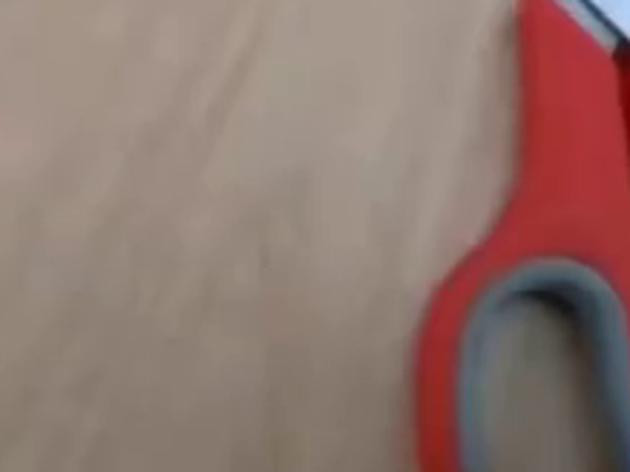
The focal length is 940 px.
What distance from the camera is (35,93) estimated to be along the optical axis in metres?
0.13

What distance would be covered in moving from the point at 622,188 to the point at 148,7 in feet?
0.22

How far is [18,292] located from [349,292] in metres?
0.04

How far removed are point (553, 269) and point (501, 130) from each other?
0.02m

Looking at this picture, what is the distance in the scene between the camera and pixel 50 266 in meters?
0.12

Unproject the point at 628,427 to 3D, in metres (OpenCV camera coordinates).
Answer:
(0.038, 0.023, 0.112)

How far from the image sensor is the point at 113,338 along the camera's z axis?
12.1 centimetres

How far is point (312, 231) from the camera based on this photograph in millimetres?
124

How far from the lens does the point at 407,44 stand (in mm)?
130

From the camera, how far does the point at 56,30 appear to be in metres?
0.13

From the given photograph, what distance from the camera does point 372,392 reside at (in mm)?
120

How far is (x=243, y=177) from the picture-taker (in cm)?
12.5

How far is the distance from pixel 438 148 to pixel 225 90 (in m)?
0.03

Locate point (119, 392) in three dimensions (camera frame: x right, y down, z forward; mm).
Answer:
(-25, 20, 119)

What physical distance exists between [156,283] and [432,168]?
0.04 metres

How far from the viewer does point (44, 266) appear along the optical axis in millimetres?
122

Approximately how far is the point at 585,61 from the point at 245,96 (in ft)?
0.15

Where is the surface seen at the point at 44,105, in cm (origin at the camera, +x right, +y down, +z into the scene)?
(-3.6, -1.7, 12.6)
